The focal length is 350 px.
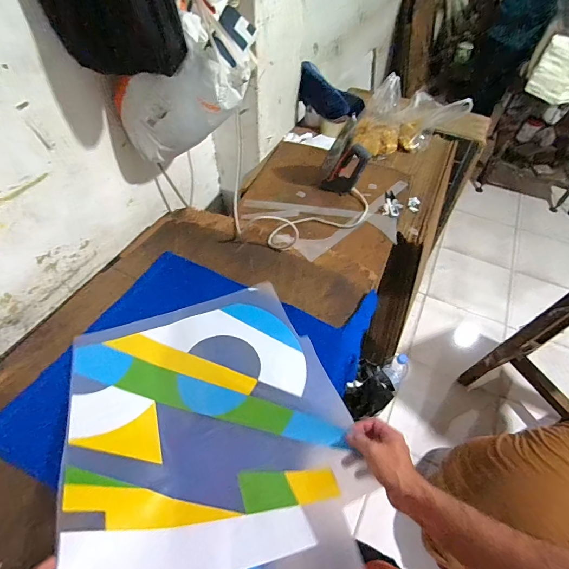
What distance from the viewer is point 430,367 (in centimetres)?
156.1

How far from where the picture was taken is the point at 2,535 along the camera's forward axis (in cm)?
53.1

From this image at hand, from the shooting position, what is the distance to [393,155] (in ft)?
3.96

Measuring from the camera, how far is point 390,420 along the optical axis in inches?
56.59

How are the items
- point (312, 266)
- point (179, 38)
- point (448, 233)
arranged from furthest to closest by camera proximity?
point (448, 233) → point (312, 266) → point (179, 38)

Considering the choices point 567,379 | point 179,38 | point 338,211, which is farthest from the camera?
point 567,379

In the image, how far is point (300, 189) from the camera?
1.05m

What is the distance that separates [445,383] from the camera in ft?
5.12

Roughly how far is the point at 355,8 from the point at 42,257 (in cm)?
216.3

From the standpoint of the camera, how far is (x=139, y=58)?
616mm

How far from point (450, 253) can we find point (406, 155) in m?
0.94

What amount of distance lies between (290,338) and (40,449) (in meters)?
0.48

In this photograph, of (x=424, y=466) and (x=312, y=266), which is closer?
(x=312, y=266)

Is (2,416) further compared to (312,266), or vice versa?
(312,266)

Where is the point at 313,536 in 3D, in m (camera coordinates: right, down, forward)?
(0.041, 0.353, 0.494)

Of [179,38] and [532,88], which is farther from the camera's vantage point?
[532,88]

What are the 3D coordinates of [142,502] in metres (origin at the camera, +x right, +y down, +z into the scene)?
(-0.215, 0.331, 0.536)

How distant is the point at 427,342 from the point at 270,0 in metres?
1.41

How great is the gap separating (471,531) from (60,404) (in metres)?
0.67

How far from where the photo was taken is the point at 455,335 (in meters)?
1.90

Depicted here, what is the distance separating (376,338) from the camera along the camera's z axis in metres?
1.35

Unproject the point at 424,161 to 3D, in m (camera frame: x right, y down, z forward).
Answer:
(0.468, -0.414, 1.183)

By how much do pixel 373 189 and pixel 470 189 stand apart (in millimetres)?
1781
